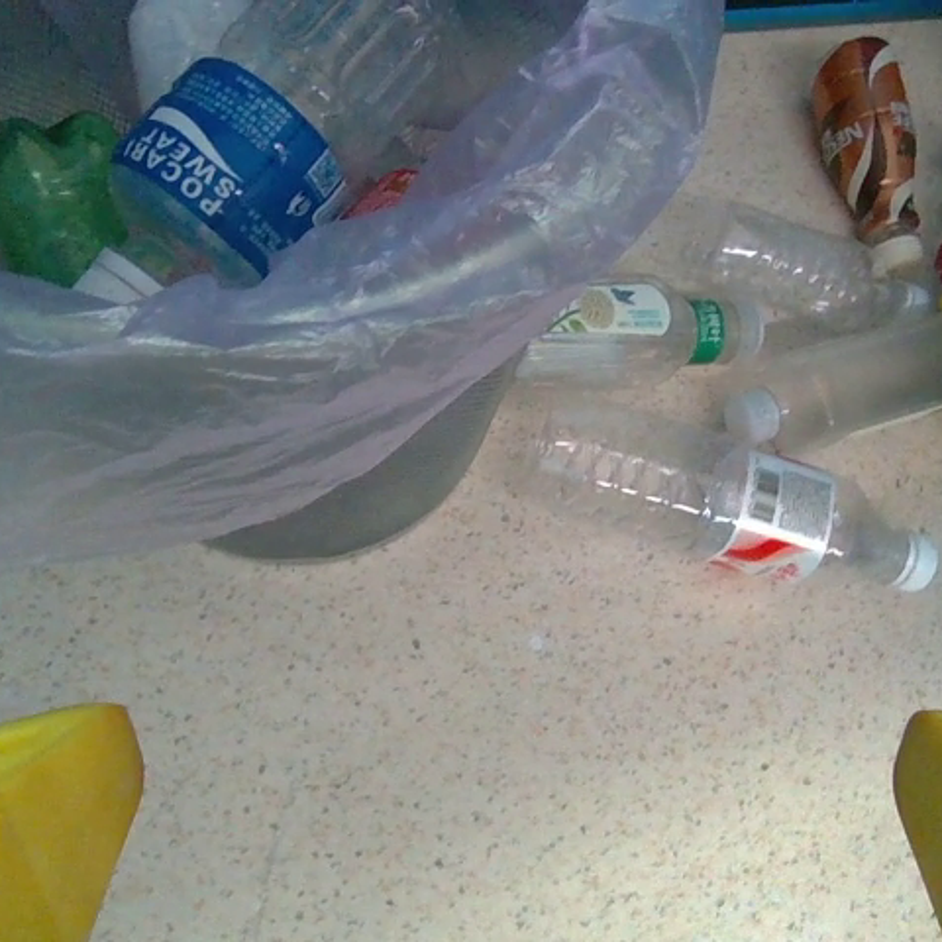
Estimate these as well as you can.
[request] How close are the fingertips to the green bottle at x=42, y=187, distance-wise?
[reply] Approximately 29.9 cm
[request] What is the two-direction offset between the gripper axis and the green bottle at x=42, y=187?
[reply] Left by 18.2 cm / up by 3.8 cm
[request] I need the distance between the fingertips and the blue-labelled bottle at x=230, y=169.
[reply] Approximately 20.2 cm
